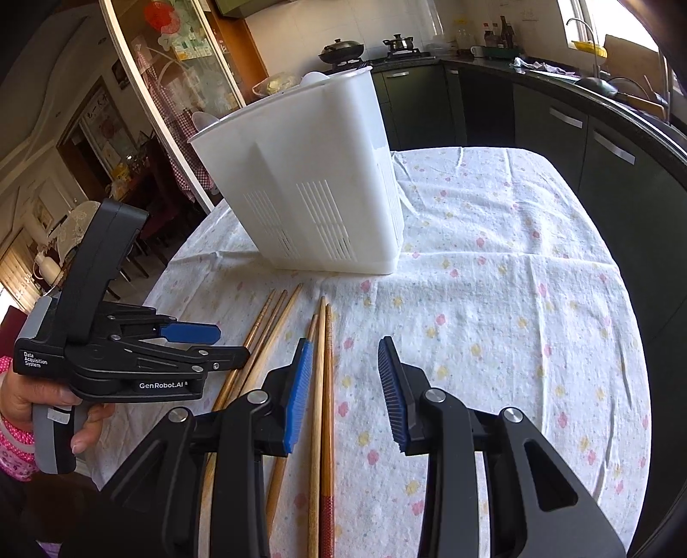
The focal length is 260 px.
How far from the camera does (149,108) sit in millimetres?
661

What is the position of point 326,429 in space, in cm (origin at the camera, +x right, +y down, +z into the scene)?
(-0.9, 9.2, 14.8)

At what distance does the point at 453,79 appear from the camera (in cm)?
106.3

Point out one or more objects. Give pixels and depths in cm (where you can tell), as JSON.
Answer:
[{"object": "holder", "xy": [318, 189], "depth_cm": 16.7}, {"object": "table", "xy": [515, 266], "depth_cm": 18.0}, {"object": "glass-door cabinet", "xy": [185, 73]}]

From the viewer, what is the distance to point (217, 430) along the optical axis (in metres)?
0.063

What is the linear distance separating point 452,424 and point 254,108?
177 mm

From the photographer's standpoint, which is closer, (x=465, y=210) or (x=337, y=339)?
(x=337, y=339)

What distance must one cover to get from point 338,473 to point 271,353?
0.357ft

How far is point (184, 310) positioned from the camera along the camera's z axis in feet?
0.922

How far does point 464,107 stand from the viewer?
110.0 cm

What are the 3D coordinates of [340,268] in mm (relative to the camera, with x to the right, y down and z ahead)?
(0, -14, 231)

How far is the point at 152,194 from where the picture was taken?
167.6 cm

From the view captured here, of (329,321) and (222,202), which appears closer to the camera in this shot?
(329,321)

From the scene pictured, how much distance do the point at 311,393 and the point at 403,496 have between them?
0.094 meters

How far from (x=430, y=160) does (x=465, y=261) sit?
21.0 centimetres

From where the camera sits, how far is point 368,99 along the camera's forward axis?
5.02 inches

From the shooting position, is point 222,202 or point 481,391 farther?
point 222,202

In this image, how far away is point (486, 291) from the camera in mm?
179
